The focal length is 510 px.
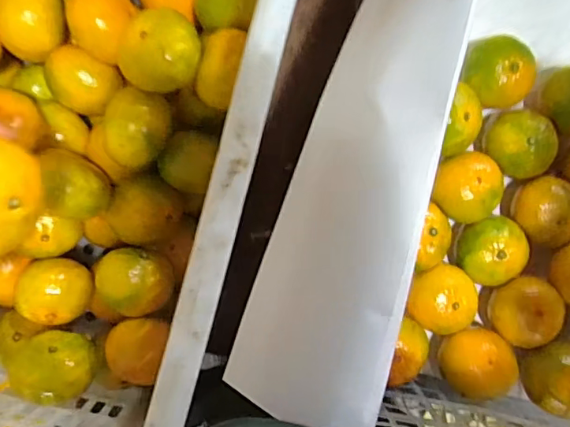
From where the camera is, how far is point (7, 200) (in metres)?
0.262

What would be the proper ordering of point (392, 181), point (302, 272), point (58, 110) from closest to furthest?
point (392, 181)
point (302, 272)
point (58, 110)

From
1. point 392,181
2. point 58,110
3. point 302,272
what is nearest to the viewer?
point 392,181

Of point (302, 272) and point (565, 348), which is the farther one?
point (565, 348)

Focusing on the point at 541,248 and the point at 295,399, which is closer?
the point at 295,399

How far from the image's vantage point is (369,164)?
316 millimetres

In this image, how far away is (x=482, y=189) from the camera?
1.508 ft

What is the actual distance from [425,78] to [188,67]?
0.180 metres

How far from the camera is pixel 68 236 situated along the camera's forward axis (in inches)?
18.82

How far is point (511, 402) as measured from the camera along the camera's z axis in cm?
51.8

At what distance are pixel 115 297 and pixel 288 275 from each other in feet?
0.615

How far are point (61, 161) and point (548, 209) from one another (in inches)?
17.08

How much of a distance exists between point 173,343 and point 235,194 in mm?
79

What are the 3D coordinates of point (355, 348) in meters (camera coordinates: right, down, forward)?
(0.043, 0.082, 0.306)

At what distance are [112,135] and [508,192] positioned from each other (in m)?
0.384

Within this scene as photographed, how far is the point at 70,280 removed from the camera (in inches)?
17.97

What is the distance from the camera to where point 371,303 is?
305 mm

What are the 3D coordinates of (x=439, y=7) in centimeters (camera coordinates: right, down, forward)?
(9.3, -12.4, 30.3)

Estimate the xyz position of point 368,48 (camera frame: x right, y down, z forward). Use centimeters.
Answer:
(5.8, -11.5, 35.2)

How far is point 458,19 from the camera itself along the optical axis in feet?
0.957

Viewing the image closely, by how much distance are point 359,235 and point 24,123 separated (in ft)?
0.934

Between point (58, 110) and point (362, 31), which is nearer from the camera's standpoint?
point (362, 31)

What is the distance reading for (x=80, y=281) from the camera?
46.2 cm
